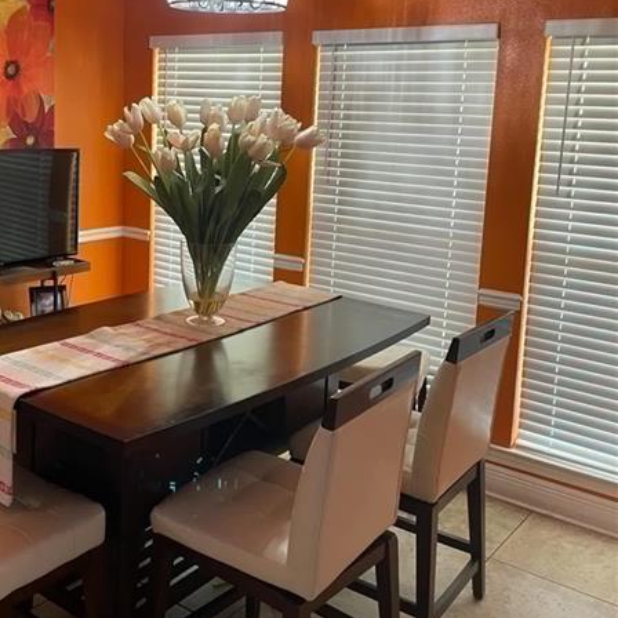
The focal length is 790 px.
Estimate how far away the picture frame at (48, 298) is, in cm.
417.6
